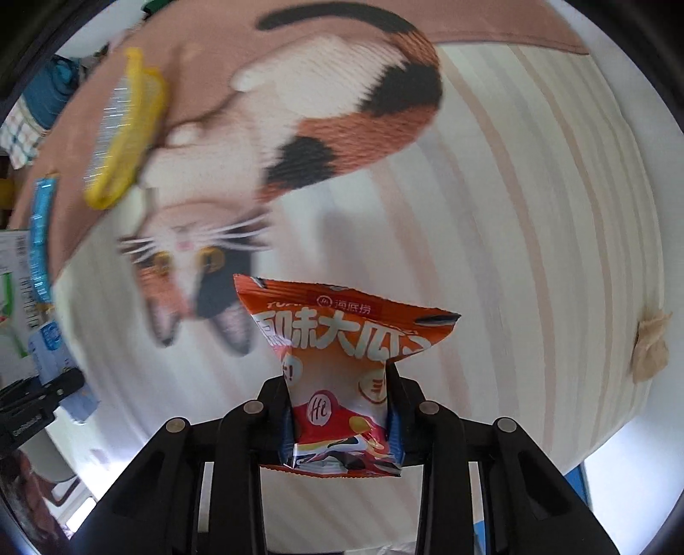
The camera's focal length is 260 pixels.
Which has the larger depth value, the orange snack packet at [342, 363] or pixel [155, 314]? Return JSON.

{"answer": "pixel [155, 314]"}

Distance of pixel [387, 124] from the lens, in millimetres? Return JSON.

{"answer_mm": 136}

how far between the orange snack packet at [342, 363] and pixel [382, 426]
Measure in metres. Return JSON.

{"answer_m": 0.027}

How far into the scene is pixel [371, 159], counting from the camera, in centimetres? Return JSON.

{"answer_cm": 14.1}

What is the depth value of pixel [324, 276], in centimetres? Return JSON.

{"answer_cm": 15.4}

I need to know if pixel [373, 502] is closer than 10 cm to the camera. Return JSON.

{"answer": false}

